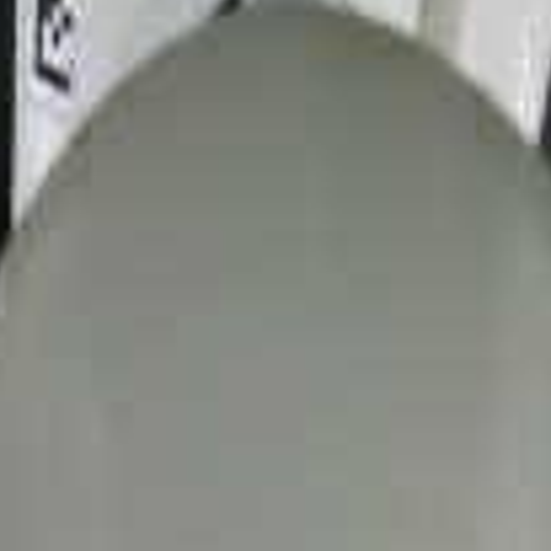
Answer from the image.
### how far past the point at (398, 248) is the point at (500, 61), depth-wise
10.4 cm.

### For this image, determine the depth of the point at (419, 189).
7.2 cm.

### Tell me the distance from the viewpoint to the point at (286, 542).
6.9 cm.

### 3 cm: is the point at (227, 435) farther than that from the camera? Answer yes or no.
Yes.

